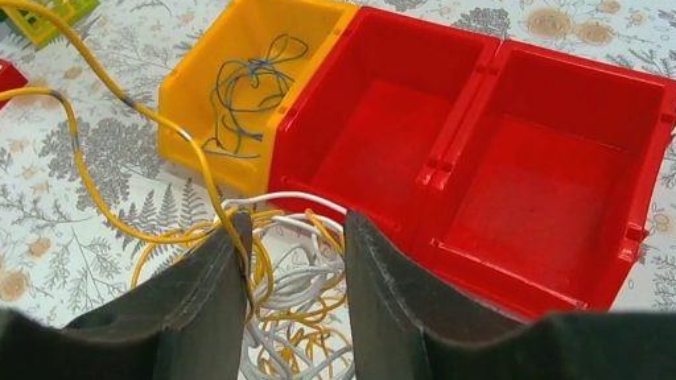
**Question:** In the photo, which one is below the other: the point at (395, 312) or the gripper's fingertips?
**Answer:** the point at (395, 312)

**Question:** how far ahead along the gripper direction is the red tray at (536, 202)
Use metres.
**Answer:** around 0.148 m

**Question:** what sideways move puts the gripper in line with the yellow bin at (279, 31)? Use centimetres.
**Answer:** left 2.2 cm

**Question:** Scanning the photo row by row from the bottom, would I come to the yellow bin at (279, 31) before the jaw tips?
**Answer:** no

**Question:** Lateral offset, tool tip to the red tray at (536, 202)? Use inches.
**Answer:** right 7.1 in

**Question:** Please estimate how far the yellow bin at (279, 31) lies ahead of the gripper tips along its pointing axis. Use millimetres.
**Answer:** around 345 mm

